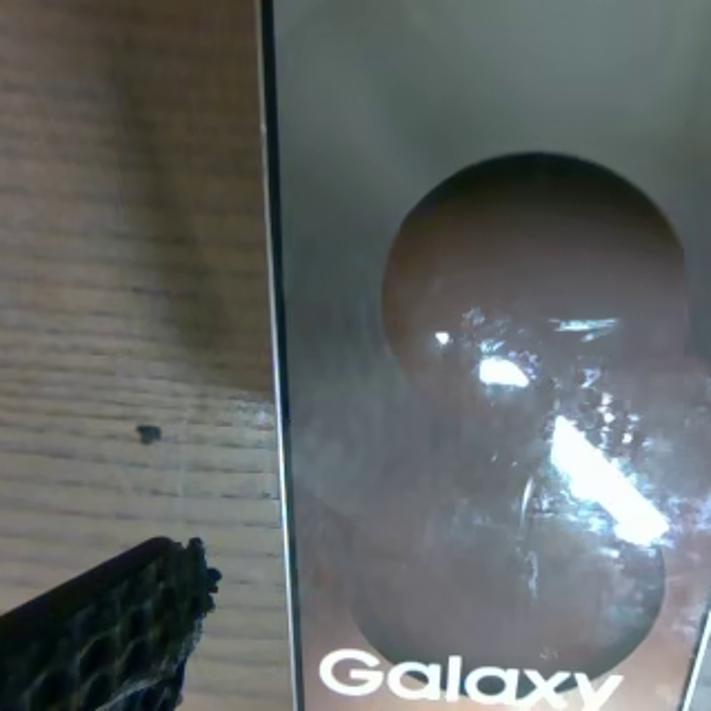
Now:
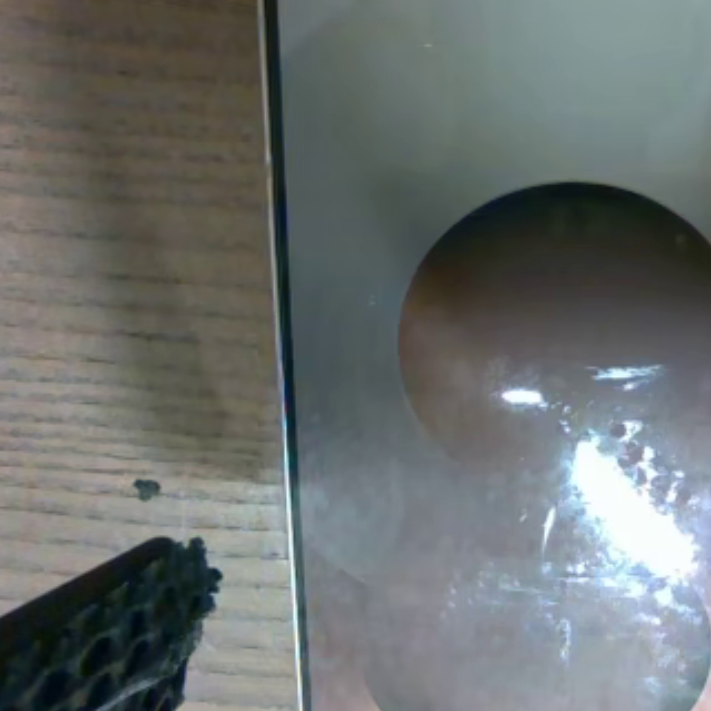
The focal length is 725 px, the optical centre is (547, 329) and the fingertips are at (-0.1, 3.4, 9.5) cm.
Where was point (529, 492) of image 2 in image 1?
[499, 435]
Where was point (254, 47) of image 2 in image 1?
[251, 30]
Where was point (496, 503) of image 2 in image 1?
[470, 444]
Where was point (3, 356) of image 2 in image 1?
[18, 309]
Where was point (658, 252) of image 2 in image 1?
[616, 216]
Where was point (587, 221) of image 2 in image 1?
[552, 186]
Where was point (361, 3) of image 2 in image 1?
out of view
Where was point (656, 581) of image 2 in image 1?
[614, 516]
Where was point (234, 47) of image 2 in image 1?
[236, 27]
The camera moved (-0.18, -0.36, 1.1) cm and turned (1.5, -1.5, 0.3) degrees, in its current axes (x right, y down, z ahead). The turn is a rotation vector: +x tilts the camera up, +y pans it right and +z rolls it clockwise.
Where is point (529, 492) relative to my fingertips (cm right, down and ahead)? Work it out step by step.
Same point in image 1: (499, 435)
Lens distortion: small
Without the rotation = (499, 435) rotated by (-1.5, 1.5, -0.3) degrees = (518, 455)
Disparity in y = 455 - 492 = -37 px
Pixels from centre = 455 - 329 = 126 px
Depth = (focal length × move down - pixels from centre × move ahead) / disparity = (725 × (-0.36) - 126 × 1.1) / (-37) = (-261 - 138.6) / (-37) = -399.6 / (-37) = 10.8 cm
Right of the camera = (x - centre x) × depth / focal length = (529 - 547) × 10.8 / 725 = -0.3 cm
Down from the camera = (y - centre y) × depth / focal length = (492 - 329) × 10.8 / 725 = 2.4 cm
From the fingertips = (right, down, depth) - fingertips = (-0.3, 2.4, 10.8) - (-0.1, 3.4, 9.5) = (-0.2, -1.0, 1.3) cm
Is that point where the fingertips would close? no
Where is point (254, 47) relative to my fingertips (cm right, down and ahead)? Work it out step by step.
Same point in image 1: (251, 30)
Lens distortion: small
Without the rotation = (251, 30) rotated by (-1.5, 1.5, -0.3) degrees = (274, 56)
Disparity in x = 274 - 254 = 20 px
Pixels from centre = 274 - 547 = -273 px
Depth = (focal length × move right - pixels from centre × move ahead) / disparity = (725 × (-0.18) - (-273) × 1.1) / 20 = (-130.5 - (-300.3)) / 20 = 169.8 / 20 = 8.5 cm
Right of the camera = (x - centre x) × depth / focal length = (254 - 547) × 8.5 / 725 = -3.4 cm
Down from the camera = (y - centre y) × depth / focal length = (47 - 329) × 8.5 / 725 = -3.3 cm
From the fingertips = (right, down, depth) - fingertips = (-3.4, -3.3, 8.5) - (-0.1, 3.4, 9.5) = (-3.3, -6.7, -1.0) cm
Is that point where the fingertips would close? no
